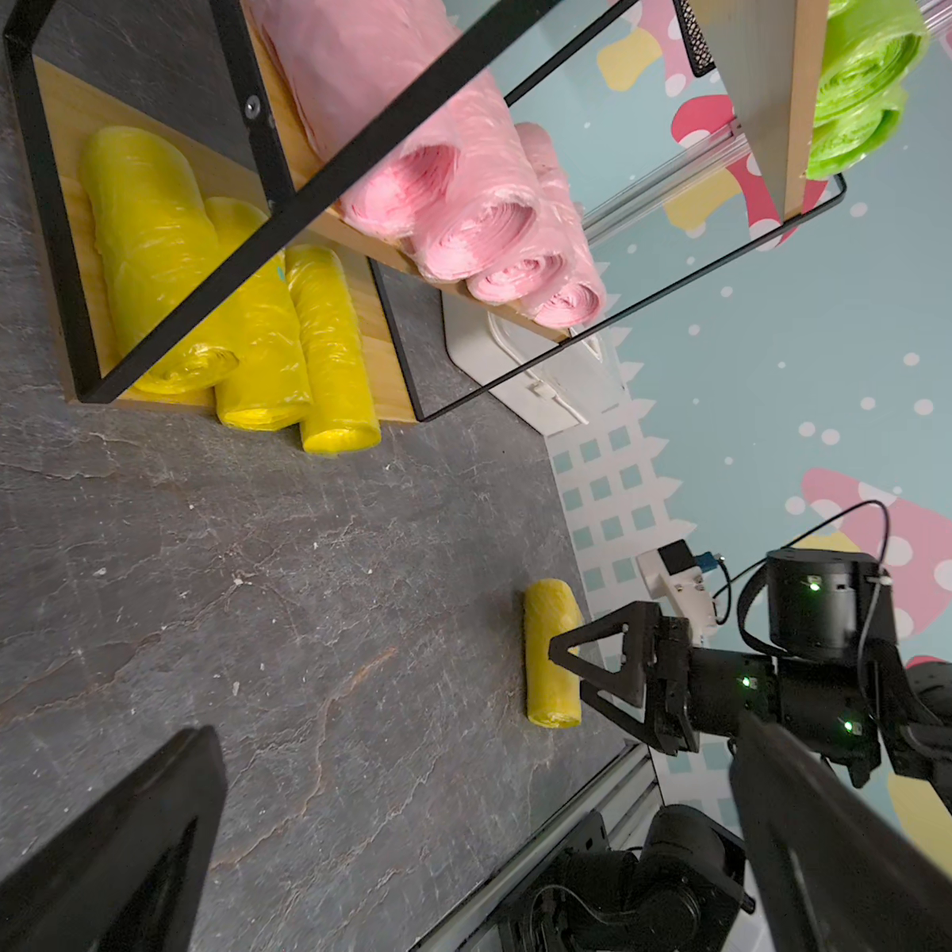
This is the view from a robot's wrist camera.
If you tore the picture into two strips with a vertical tear separating the stray yellow roll at (x=550, y=616) from the green roll at (x=878, y=34), which strip would the stray yellow roll at (x=550, y=616) be on, the right or left strip? -> Left.
Would 'it's to the right of the green roll at (x=878, y=34)' be a correct hint for locating the stray yellow roll at (x=550, y=616) in this photo? -> No.
Suppose both were swapped for identical balls at the same spots. Which ball would appear larger, the green roll at (x=878, y=34) or the stray yellow roll at (x=550, y=616)? -> The green roll.
With equal real widths, which would appear wider in the image: the green roll at (x=878, y=34) or the stray yellow roll at (x=550, y=616)? -> The green roll.
If this photo were flipped upside down, would the stray yellow roll at (x=550, y=616) appear below the green roll at (x=878, y=34)? -> No.
